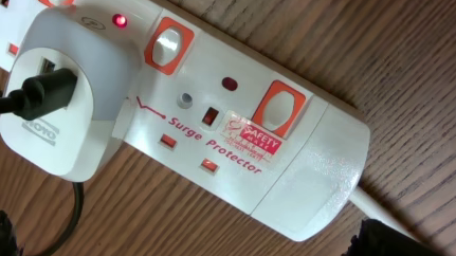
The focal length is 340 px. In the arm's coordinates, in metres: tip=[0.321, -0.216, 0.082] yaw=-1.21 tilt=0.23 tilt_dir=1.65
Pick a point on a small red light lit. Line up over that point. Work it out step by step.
Small red light lit: pixel (119, 21)
Where the gripper would land: (224, 139)
Offset right in the image ≈ -0.048 m
Offset up in the image ≈ 0.049 m
Image right, in the arm's axes = (cos(yaw), sin(yaw)) = (cos(-1.21), sin(-1.21)) = (0.353, -0.936)
Image up, in the arm's axes = (-sin(yaw), cos(yaw)) = (0.936, 0.353)
Move = offset right * image right + offset up * image up = -0.048 * (0.353, -0.936) + 0.049 * (0.936, 0.353) = (0.029, 0.062) m
New position = tip + move = (0.321, -0.216) + (0.029, 0.062) = (0.350, -0.154) m
Distance to move = sqrt(0.029^2 + 0.062^2) = 0.068 m
Lined up to begin with (within 0.02 m)? 0.068 >= 0.02, so no
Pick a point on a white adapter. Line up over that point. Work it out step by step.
White adapter: pixel (80, 138)
Where the gripper would land: (224, 139)
Offset right in the image ≈ -0.050 m
Offset up in the image ≈ 0.010 m
Image right, in the arm's axes = (cos(yaw), sin(yaw)) = (cos(-1.21), sin(-1.21)) = (0.353, -0.936)
Image up, in the arm's axes = (-sin(yaw), cos(yaw)) = (0.936, 0.353)
Move = offset right * image right + offset up * image up = -0.050 * (0.353, -0.936) + 0.010 * (0.936, 0.353) = (-0.008, 0.050) m
New position = tip + move = (0.321, -0.216) + (-0.008, 0.050) = (0.313, -0.166) m
Distance to move = sqrt((-0.008)^2 + 0.050^2) = 0.051 m
Lined up to begin with (within 0.02 m)? 0.051 >= 0.02, so no
